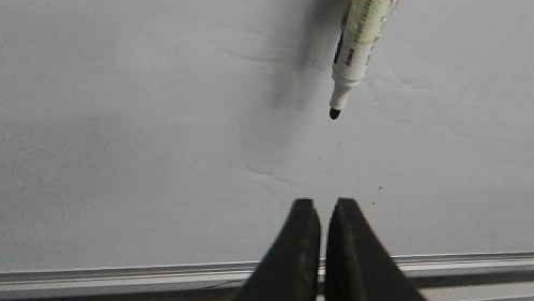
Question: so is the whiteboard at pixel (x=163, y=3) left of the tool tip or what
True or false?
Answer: True.

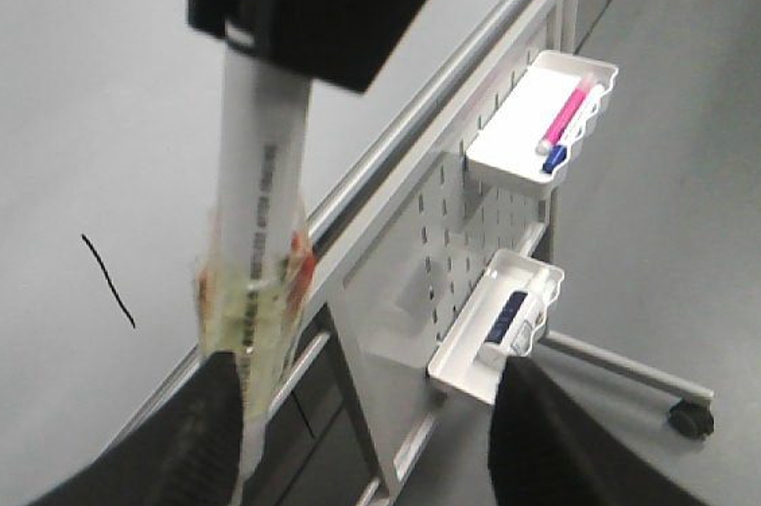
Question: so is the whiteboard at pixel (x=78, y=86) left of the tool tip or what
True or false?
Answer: True.

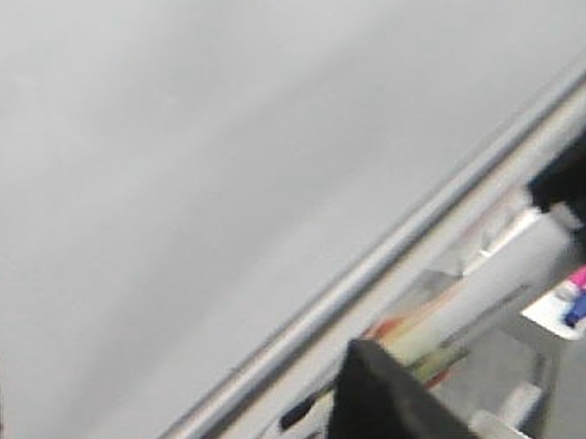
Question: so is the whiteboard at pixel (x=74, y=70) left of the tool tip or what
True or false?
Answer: True.

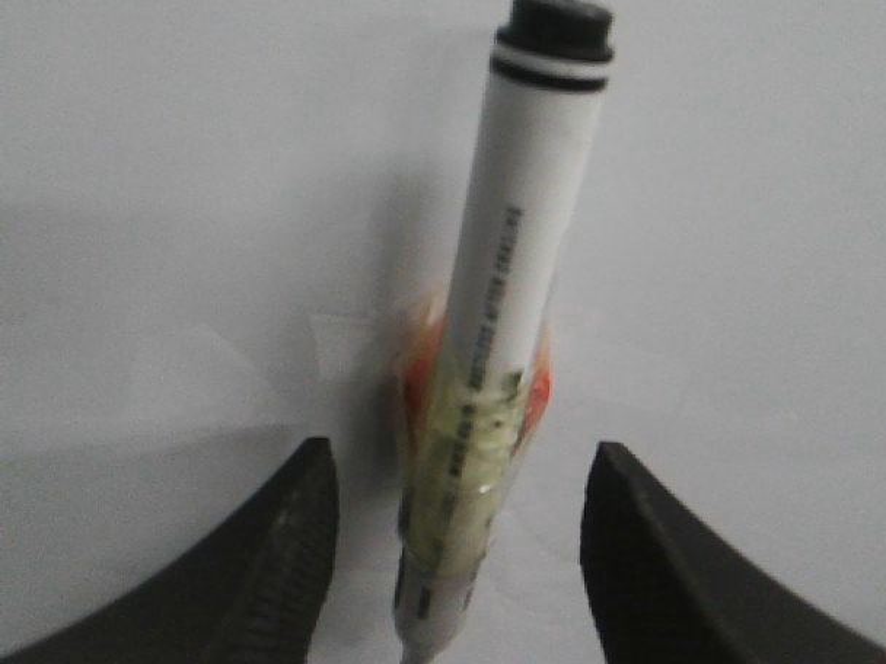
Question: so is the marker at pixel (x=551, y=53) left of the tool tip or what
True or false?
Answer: False.

